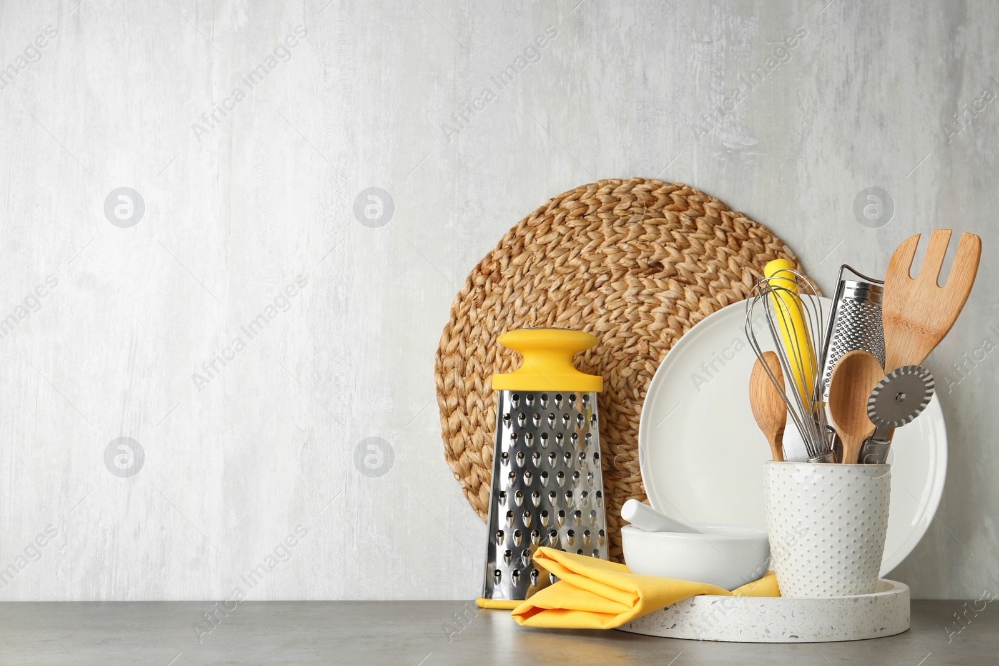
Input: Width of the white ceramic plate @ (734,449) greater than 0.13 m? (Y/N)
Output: Y.
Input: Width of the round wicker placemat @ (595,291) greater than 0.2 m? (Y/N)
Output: Y.
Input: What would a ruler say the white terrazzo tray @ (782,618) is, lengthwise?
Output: About 0.222 m.
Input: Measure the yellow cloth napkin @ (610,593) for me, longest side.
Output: About 0.210 m.
